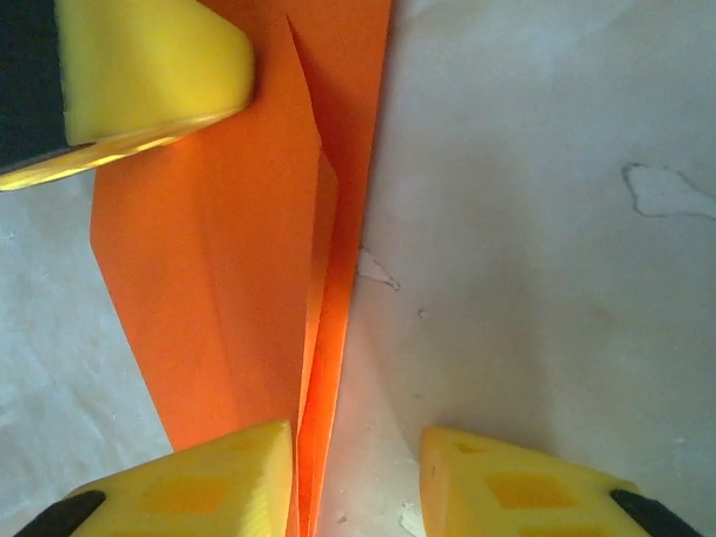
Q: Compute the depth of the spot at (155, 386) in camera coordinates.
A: 14.6 cm
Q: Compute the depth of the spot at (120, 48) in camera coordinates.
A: 7.9 cm
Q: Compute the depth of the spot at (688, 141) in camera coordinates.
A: 6.3 cm
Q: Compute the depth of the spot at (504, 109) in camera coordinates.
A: 7.7 cm
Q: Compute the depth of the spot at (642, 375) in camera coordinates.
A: 7.0 cm
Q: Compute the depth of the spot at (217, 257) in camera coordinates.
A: 12.0 cm
